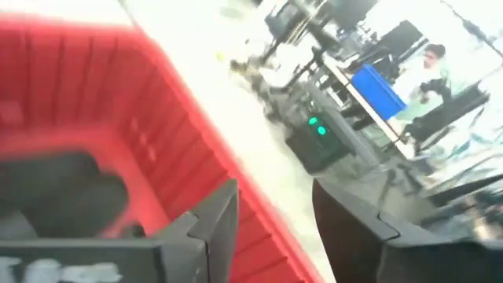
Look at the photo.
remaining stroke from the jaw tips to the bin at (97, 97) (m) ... 0.308
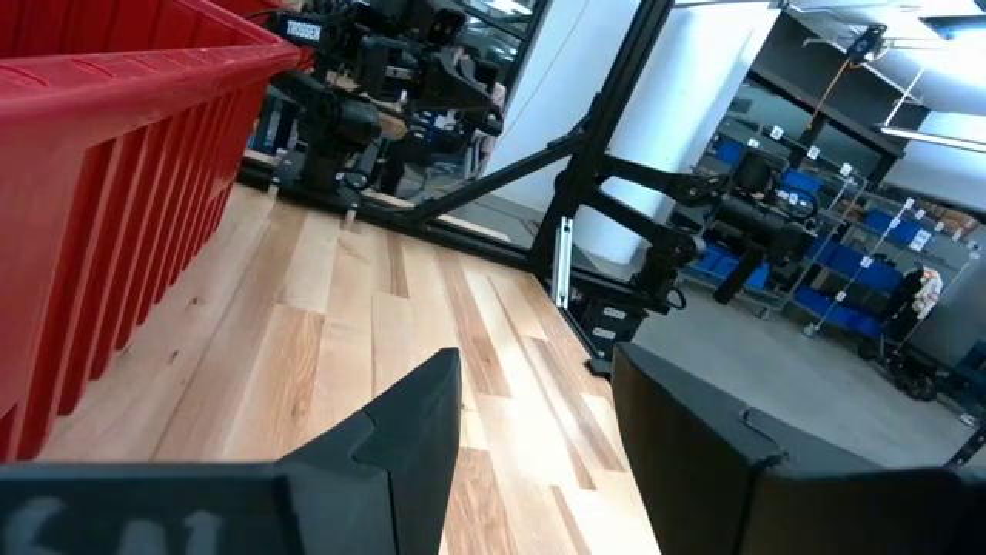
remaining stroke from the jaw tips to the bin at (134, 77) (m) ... 0.081
